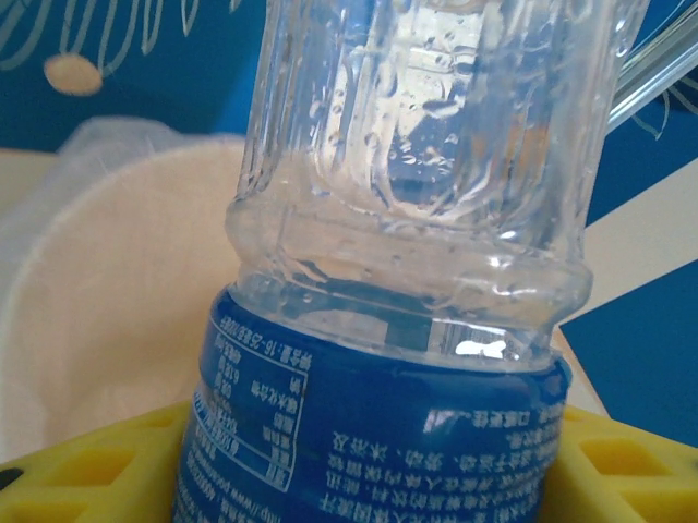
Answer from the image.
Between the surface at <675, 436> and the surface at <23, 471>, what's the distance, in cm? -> Somewhere around 72.2 centimetres.
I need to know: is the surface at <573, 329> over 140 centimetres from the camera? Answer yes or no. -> No
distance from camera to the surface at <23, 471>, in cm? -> Looks like 6.3 centimetres.
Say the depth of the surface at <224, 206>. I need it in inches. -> The surface at <224, 206> sits about 11.4 inches away.
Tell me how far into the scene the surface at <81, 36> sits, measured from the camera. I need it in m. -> It's roughly 0.296 metres from the lens.
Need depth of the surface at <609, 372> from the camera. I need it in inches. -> Maybe 24.6 inches.
